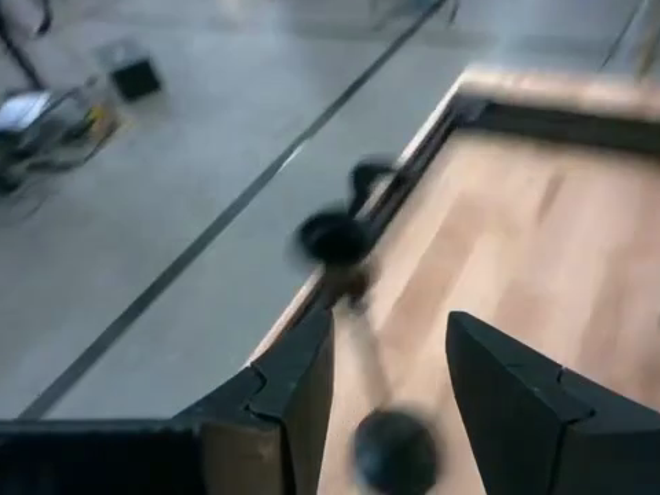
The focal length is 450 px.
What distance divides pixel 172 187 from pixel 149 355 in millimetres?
939

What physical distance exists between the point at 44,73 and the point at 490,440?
4184 mm

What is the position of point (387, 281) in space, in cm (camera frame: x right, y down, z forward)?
(5.7, 3.4, 44.3)

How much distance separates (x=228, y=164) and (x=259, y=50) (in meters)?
1.393

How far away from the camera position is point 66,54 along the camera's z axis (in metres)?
3.613

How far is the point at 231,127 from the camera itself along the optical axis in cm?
248.1

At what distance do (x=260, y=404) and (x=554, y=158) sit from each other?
553 mm

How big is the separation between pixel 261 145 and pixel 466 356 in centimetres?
230.3

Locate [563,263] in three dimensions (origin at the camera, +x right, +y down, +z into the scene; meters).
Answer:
(0.224, 0.015, 0.415)

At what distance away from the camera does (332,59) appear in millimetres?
2868

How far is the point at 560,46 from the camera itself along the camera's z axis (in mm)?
2428

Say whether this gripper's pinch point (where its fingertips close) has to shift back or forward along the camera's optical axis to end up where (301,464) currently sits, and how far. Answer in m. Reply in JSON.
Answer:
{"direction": "back", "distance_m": 0.039}

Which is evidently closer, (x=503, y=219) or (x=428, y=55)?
(x=503, y=219)

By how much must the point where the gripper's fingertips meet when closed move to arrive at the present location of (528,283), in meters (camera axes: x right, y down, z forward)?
(0.171, 0.014, 0.298)

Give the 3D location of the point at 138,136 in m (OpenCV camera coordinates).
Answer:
(-1.094, -0.632, 2.596)

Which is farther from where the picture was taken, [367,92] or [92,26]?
[92,26]

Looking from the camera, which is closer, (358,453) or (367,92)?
(358,453)

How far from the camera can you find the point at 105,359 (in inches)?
60.55

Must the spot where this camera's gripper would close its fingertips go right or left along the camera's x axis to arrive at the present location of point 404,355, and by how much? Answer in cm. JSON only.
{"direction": "right", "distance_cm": 4.9}

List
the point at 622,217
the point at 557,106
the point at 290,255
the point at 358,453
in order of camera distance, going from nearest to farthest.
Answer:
the point at 358,453 → the point at 622,217 → the point at 557,106 → the point at 290,255

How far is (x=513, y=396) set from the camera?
7.0 cm

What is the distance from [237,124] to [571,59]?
72.15 inches

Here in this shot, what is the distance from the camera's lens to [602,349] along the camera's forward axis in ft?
1.142

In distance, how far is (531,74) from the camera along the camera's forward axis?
640mm

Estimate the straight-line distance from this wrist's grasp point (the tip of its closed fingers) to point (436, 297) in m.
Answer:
0.320

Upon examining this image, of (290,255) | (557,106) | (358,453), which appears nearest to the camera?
(358,453)

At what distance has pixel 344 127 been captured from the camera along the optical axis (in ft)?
7.430
